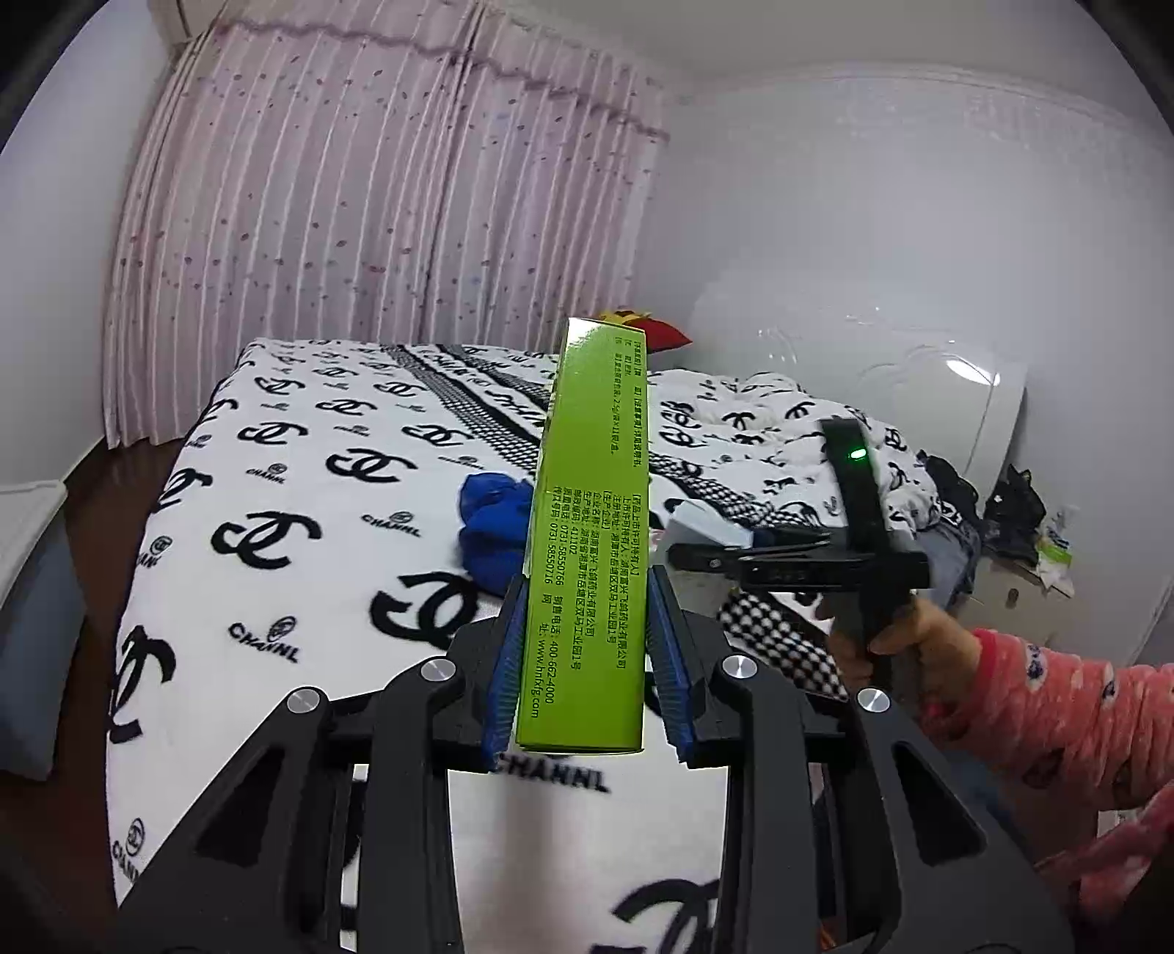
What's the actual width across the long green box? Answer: 0.032 m
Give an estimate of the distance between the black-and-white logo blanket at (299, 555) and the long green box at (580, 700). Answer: 0.339 m
